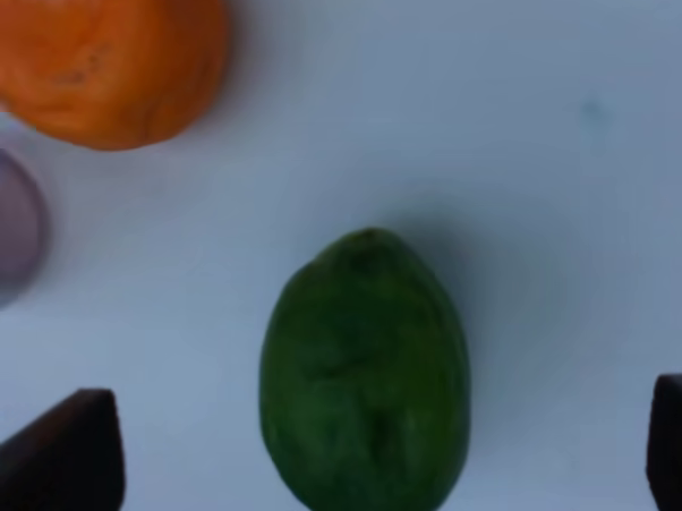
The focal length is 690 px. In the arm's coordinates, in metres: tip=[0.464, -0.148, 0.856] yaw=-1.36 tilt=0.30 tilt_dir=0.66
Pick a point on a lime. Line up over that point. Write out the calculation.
Lime: pixel (365, 371)
Where the gripper would land: (398, 324)
Offset right in the picture ≈ -0.007 m
Offset up in the picture ≈ -0.011 m
Picture right, in the arm's axes = (cos(yaw), sin(yaw)) = (cos(-1.36), sin(-1.36)) = (0.209, -0.978)
Picture up, in the arm's axes = (-sin(yaw), cos(yaw)) = (0.978, 0.209)
Move = offset right · picture right + offset up · picture up = -0.007 · (0.209, -0.978) + (-0.011) · (0.978, 0.209) = (-0.012, 0.005) m
Target = tip + move = (0.464, -0.148) + (-0.012, 0.005) = (0.452, -0.143) m
Length of the move = √((-0.012)² + 0.005²) = 0.013 m
Lined up to begin with (within 0.02 m)? 0.013 < 0.02, so yes
